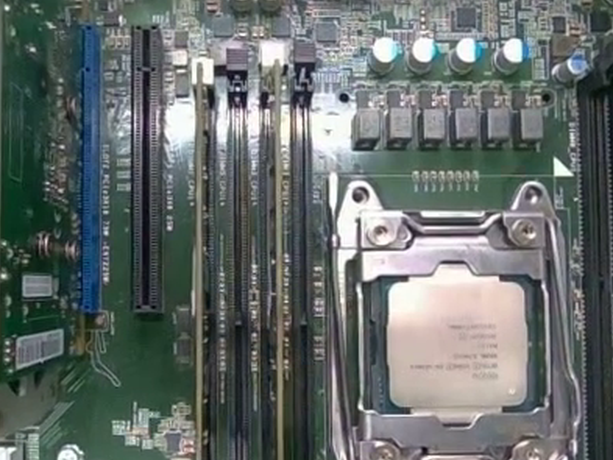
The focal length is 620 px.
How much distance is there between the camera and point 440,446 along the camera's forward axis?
0.191m

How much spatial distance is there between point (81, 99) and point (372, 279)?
10.5 cm

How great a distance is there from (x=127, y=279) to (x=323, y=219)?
6.6 centimetres

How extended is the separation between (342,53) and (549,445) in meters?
0.141

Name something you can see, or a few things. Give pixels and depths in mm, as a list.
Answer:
- processor socket (454,343): 193 mm

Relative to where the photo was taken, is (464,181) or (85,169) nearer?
(85,169)

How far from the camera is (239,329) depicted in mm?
193

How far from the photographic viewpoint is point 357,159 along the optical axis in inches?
8.04

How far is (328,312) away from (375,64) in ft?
0.263

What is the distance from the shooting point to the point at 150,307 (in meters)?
0.187

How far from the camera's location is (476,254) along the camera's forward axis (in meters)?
0.198

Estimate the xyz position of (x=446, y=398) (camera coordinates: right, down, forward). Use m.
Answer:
(0.043, 0.052, 0.191)

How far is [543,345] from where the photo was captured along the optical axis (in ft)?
0.656

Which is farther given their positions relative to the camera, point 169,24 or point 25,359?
point 169,24

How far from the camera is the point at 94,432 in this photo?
0.186m

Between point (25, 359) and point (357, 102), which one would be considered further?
point (357, 102)

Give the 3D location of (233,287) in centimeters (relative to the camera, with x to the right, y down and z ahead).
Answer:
(-2.3, 1.8, 19.4)

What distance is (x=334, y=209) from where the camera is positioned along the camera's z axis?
0.658 feet
